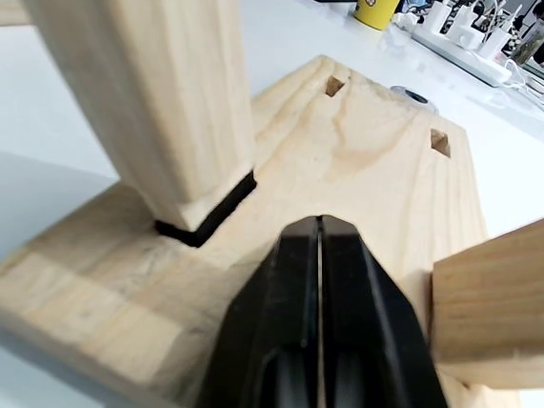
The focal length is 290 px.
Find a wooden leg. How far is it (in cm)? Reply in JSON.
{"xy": [521, 300], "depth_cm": 8.0}
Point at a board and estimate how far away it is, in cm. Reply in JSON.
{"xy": [121, 300], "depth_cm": 7.4}
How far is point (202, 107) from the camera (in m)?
0.07
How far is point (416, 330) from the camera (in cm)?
6.0
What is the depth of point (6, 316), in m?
0.07
